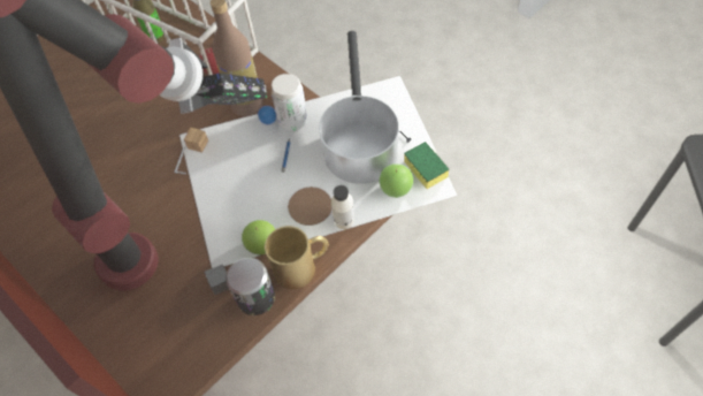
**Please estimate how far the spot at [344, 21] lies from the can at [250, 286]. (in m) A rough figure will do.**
1.6 m.

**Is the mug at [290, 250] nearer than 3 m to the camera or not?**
Yes.

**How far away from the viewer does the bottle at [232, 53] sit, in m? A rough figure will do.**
1.3 m.

